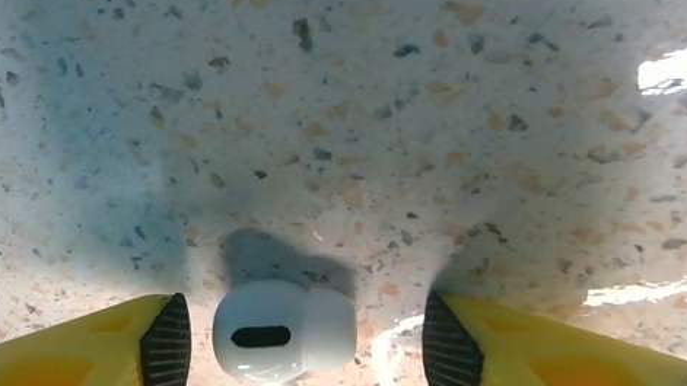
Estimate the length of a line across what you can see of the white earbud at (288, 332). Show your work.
Actual size ~ 1.8 cm
Endpoints: (246, 379), (328, 288)
Size in the image = sqrt((328 - 246)**2 + (379 - 288)**2) = 122 px
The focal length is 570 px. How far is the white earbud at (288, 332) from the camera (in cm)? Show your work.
Depth = focal length * actual size / size in the image = 570 * 1.8 / 122 = 8.4 cm
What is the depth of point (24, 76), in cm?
8.2
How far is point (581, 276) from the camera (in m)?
0.081
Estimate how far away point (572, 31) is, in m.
0.064
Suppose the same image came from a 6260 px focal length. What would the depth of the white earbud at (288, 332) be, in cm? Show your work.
Depth = focal length * actual size / size in the image = 6260 * 1.8 / 122 = 92.4 cm
